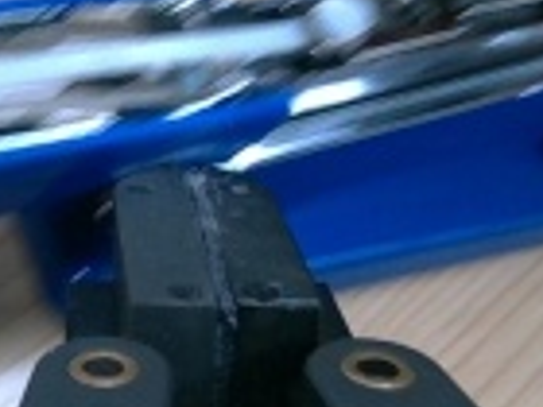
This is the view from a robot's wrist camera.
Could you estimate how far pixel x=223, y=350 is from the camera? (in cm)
6 centimetres.
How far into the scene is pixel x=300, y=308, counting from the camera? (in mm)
62 millimetres.
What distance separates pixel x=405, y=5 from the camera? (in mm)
128 millimetres.
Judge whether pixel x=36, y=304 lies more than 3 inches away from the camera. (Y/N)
Y.
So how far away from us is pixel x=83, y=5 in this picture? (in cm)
11 centimetres.
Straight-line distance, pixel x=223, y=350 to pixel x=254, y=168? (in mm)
58 millimetres.
